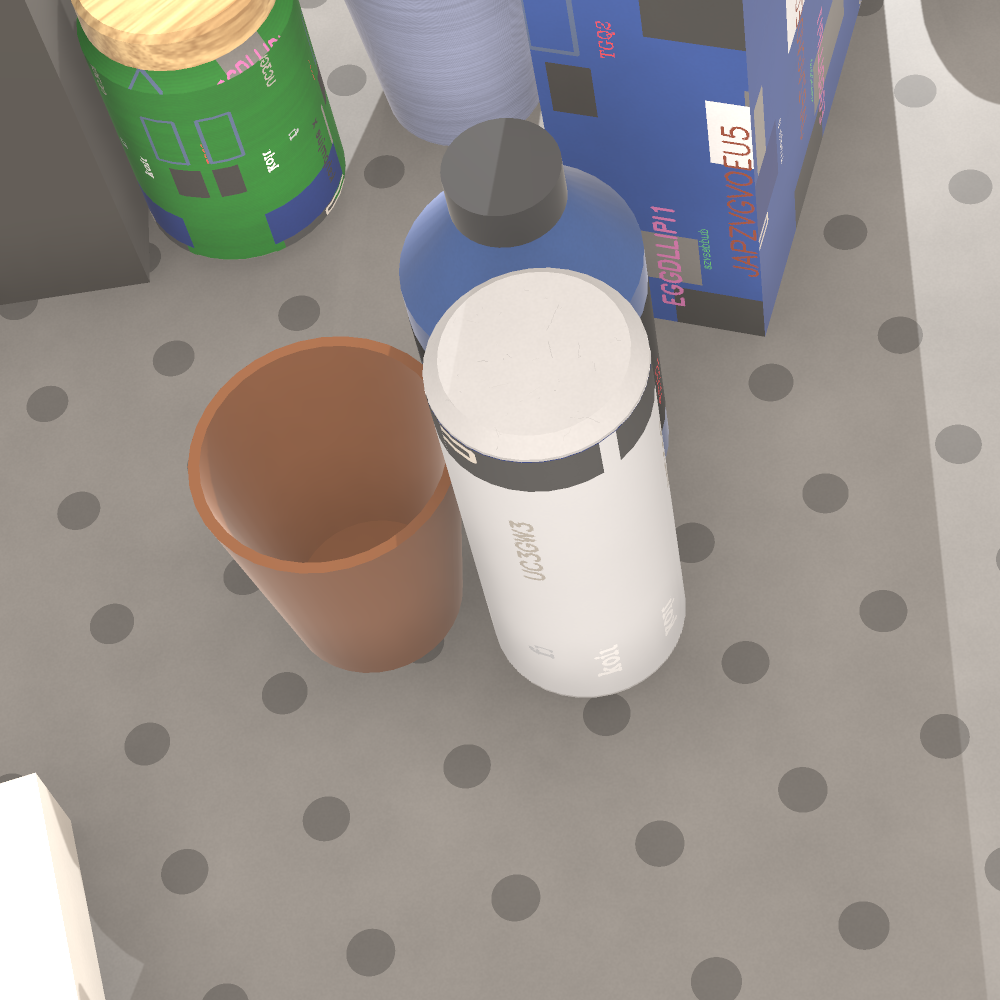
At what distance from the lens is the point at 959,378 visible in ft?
2.29

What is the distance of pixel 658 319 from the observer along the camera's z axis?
722mm

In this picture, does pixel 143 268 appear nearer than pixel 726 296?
No

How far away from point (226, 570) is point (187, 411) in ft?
0.19

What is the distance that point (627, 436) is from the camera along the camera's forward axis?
0.56 metres

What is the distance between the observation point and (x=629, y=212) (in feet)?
2.07

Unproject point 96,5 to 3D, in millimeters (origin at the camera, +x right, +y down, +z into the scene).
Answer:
(-111, -136, 671)

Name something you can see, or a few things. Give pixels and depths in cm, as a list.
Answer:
- cup (335, 491): 68.3 cm

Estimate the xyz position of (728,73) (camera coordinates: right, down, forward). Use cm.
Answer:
(5.7, -10.7, 61.3)

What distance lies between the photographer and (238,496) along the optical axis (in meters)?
0.65

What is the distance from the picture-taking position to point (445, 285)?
61.3 cm

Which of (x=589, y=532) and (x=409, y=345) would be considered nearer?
(x=589, y=532)

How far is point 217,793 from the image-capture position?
2.178ft

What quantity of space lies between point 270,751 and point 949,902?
187 millimetres

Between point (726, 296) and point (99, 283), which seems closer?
point (726, 296)

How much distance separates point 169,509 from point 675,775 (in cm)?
17.1

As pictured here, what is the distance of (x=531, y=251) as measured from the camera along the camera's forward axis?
0.60m

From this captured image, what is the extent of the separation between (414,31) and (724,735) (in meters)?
0.22
